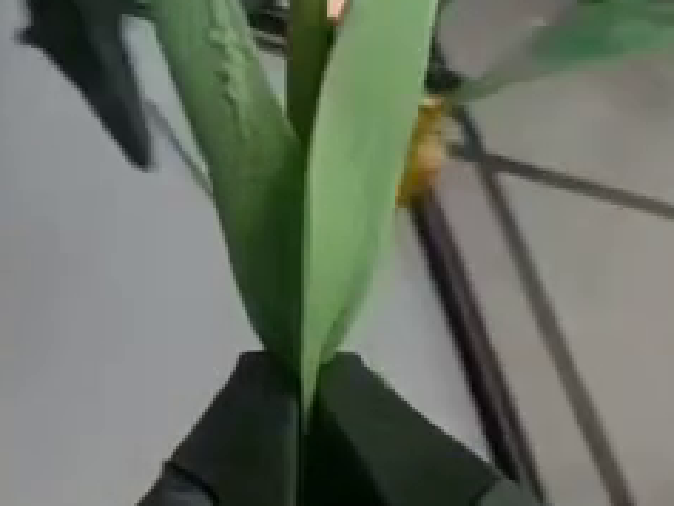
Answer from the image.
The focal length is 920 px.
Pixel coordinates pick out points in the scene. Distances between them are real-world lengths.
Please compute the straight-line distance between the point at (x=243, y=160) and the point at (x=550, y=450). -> 196.0 centimeters
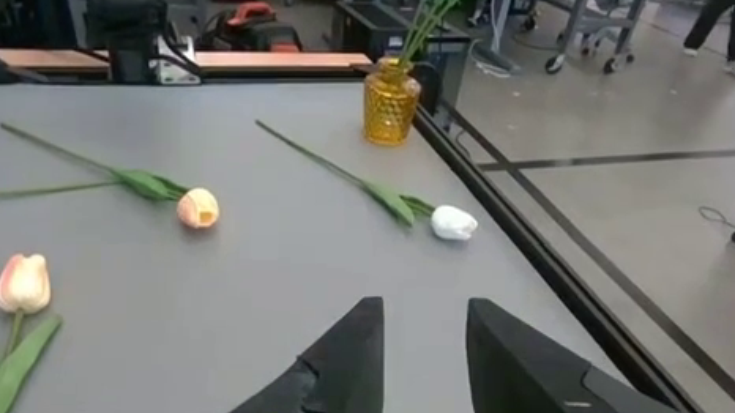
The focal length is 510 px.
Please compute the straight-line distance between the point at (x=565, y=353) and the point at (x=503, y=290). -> 39.6 centimeters
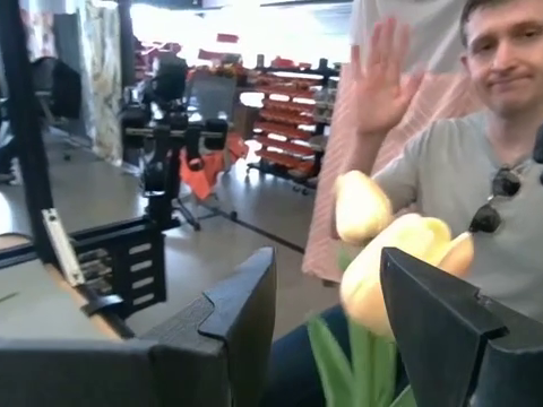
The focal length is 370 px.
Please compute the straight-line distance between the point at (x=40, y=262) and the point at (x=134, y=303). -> 22.1 centimeters
